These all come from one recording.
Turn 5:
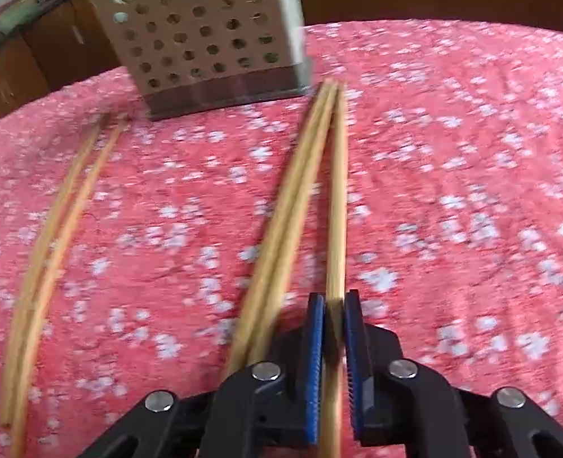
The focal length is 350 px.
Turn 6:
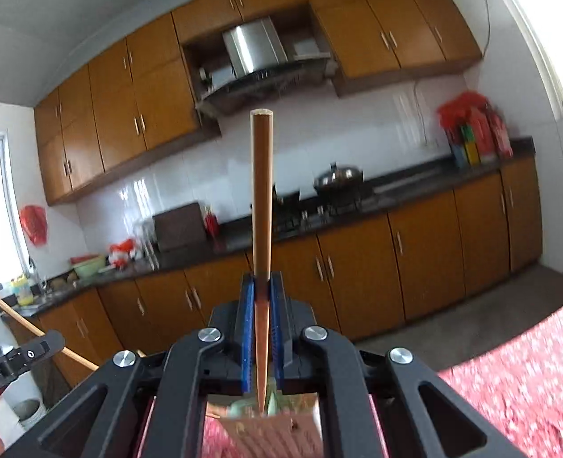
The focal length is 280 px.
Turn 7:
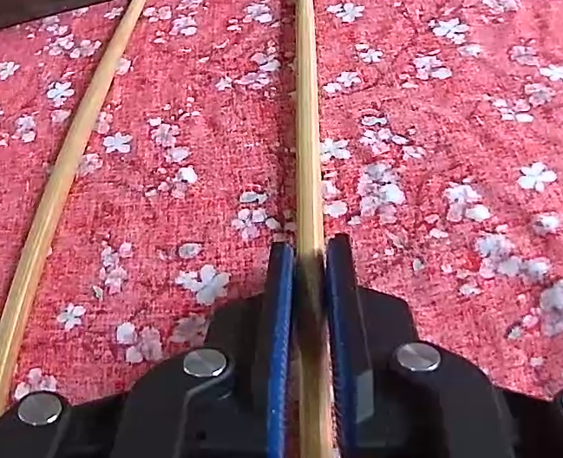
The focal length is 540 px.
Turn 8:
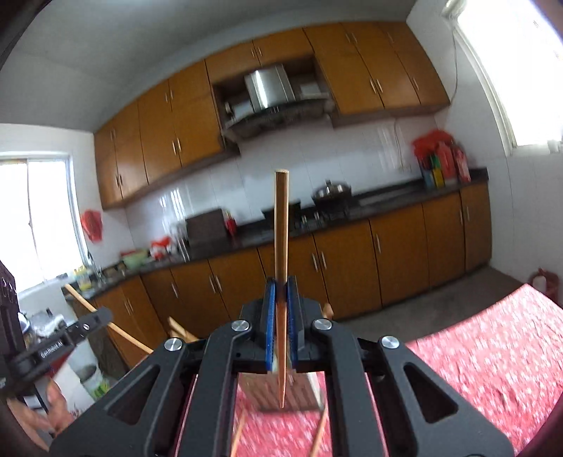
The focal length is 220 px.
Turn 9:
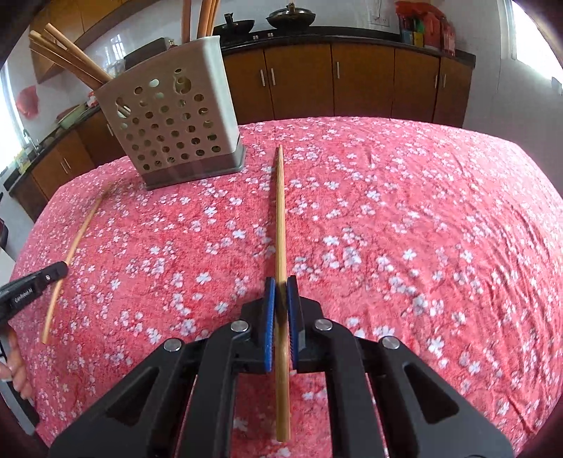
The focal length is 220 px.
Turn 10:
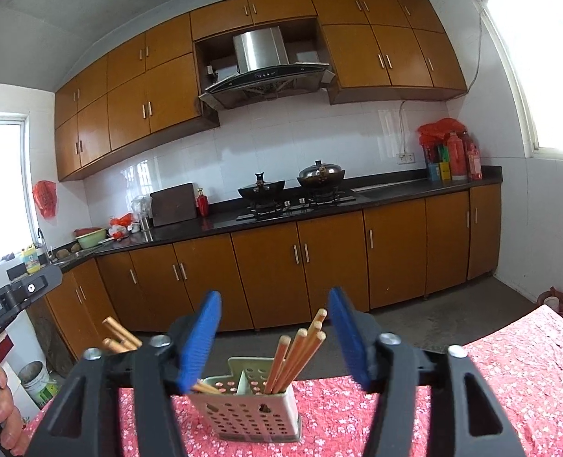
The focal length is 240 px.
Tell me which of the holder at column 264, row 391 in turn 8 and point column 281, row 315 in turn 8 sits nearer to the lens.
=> point column 281, row 315 in turn 8
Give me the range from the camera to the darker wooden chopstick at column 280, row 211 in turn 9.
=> 6.7 inches
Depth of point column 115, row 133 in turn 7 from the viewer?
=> 6.8 inches
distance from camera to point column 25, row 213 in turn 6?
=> 57.6 inches
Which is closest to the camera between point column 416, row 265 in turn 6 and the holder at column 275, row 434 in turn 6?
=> the holder at column 275, row 434 in turn 6
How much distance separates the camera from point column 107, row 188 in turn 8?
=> 69.8 inches
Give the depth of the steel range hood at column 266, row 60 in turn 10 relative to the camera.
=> 54.3 inches
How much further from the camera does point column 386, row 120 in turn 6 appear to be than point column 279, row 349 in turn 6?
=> 67.2 inches
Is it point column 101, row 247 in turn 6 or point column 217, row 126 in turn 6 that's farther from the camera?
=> point column 101, row 247 in turn 6
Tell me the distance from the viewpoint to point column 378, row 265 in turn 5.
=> 5.5 inches
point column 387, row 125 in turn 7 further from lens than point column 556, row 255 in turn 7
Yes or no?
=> yes
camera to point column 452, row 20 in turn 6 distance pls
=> 48.7 inches
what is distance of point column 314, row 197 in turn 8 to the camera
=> 63.0 inches
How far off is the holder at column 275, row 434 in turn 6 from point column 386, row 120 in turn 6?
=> 77.9 inches
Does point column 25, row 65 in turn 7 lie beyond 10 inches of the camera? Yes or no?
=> no
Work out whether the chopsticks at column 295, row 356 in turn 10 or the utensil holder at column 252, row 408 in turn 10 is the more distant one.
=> the utensil holder
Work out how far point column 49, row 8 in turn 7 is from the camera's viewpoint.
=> 8.5 inches
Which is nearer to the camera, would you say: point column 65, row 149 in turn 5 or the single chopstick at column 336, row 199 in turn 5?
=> the single chopstick at column 336, row 199 in turn 5
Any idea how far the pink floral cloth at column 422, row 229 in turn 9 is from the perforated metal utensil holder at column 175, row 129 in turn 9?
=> 9.5 inches
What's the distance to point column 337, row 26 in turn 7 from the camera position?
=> 7.1 inches
